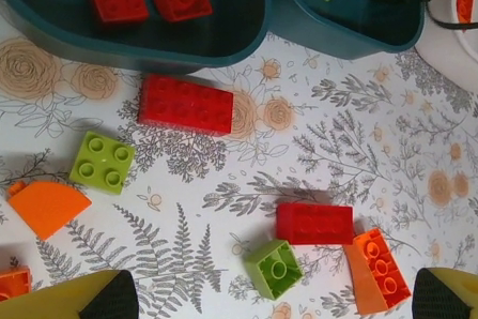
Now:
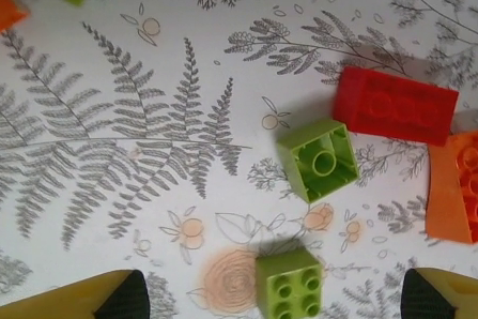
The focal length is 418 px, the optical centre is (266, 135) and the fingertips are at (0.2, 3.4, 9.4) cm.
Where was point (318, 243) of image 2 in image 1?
out of view
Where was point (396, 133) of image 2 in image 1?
[320, 241]
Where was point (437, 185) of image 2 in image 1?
[357, 274]
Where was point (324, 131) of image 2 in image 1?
[274, 247]
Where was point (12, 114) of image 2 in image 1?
[70, 273]
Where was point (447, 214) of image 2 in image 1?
[369, 294]
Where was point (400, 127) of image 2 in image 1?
[321, 236]
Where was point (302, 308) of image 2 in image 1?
out of view
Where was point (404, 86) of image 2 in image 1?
[318, 209]
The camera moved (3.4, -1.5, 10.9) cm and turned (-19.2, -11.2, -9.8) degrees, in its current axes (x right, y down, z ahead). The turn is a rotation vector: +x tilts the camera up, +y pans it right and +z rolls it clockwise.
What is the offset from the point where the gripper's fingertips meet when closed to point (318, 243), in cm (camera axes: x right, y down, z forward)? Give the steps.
Same point in image 1: out of view, so can't triangulate
Depth: about 24.3 cm
Right of the camera = (x - centre x) * depth / focal length = (318 - 266) * 24.3 / 418 = 3.0 cm
Down from the camera = (y - centre y) * depth / focal length = (243 - 135) * 24.3 / 418 = 6.3 cm
From the fingertips = (right, down, depth) - fingertips = (3.0, 6.3, 24.3) - (0.2, 3.4, 9.4) = (2.8, 2.9, 14.9) cm
Would the fingertips close on that exact spot? no
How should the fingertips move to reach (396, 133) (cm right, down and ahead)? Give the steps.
Same point in image 1: (320, 241)
Lens distortion: small
Corrected for the turn = (320, 241) rotated by (19.2, 11.2, 9.8) degrees = (396, 115)
Disparity in y = 115 - 133 = -18 px
Pixels from centre = 115 - 135 = -20 px
Depth = (focal length * move down - pixels from centre * move ahead) / disparity = (418 * (-1.5) - (-20) * 10.9) / (-18) = (-627 - (-218)) / (-18) = -409 / (-18) = 22.7 cm
Right of the camera = (x - centre x) * depth / focal length = (396 - 266) * 22.7 / 418 = 7.1 cm
Down from the camera = (y - centre y) * depth / focal length = (133 - 135) * 22.7 / 418 = -0.1 cm
From the fingertips = (right, down, depth) - fingertips = (7.1, -0.1, 22.7) - (0.2, 3.4, 9.4) = (6.9, -3.5, 13.3) cm
Would the fingertips close on that exact spot? no
